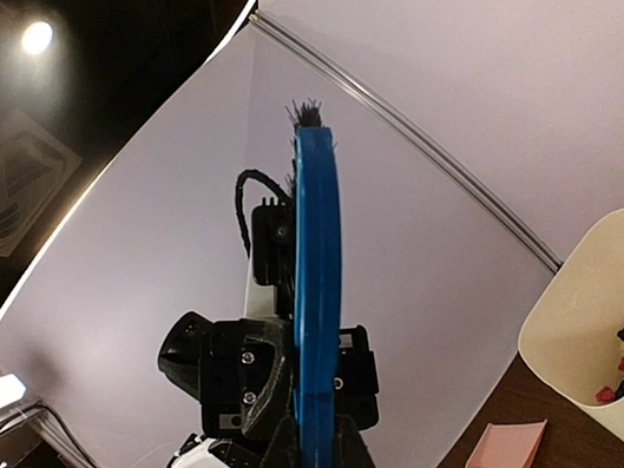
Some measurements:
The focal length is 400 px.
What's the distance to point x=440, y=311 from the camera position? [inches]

32.1 inches

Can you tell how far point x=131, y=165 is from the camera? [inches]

30.7 inches

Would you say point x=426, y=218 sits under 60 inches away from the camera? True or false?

true

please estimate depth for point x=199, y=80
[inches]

32.4 inches

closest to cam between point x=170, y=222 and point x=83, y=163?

point x=170, y=222

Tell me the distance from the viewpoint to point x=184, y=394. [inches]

28.7 inches

